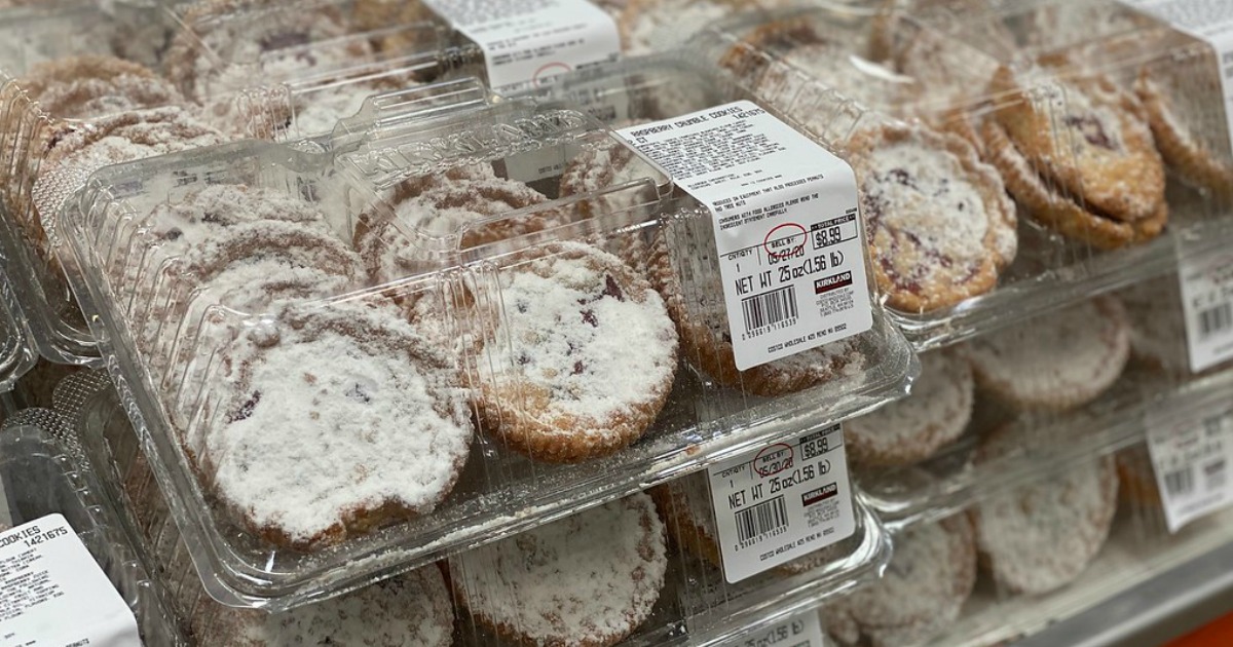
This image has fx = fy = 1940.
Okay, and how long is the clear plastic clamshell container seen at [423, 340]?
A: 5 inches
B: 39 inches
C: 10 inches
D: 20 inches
C
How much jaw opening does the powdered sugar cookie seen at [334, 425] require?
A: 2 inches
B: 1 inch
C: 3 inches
C
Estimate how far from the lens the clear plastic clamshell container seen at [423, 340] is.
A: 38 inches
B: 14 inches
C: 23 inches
C
